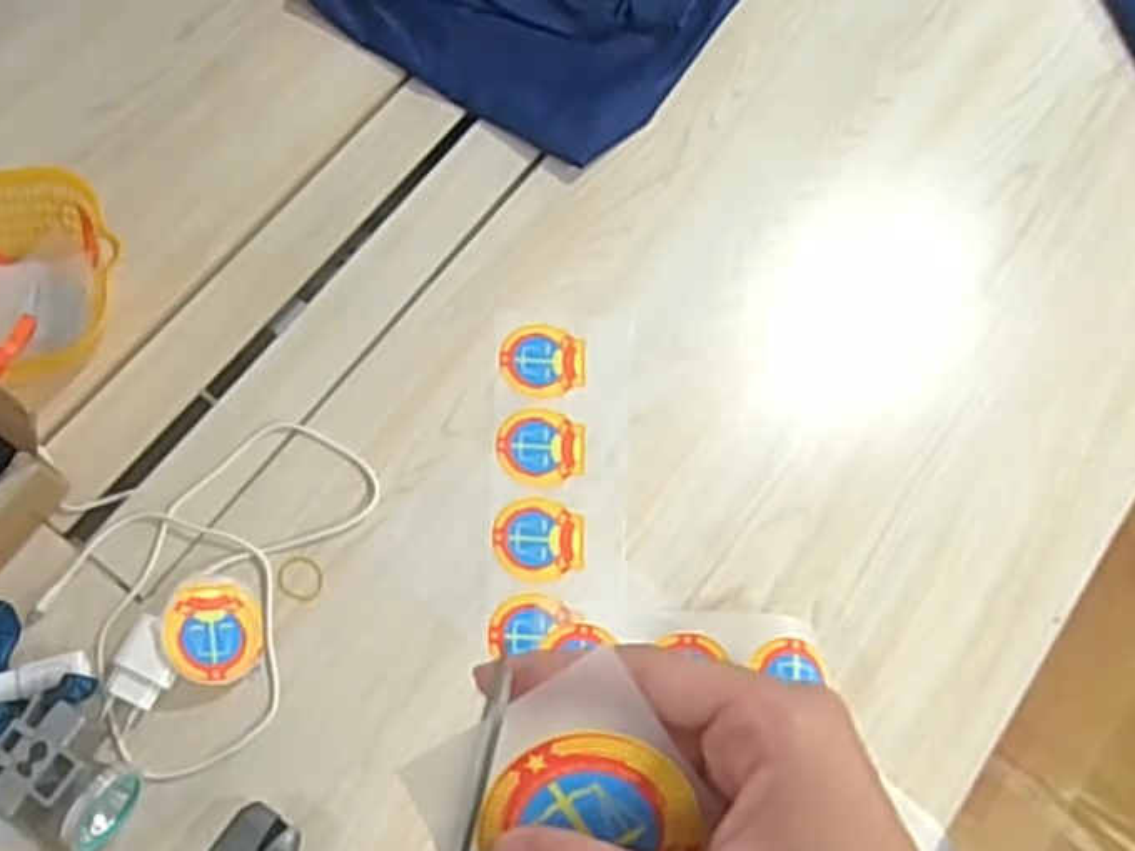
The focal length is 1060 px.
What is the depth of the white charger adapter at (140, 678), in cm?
71.5
